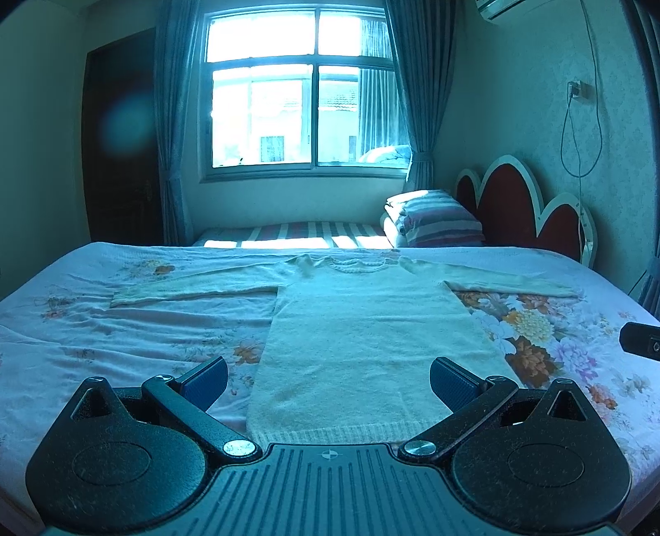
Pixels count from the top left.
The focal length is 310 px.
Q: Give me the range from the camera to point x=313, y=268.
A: 0.76 m
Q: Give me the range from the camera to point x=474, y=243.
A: 1.65 m
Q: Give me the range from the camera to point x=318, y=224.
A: 2.27 m
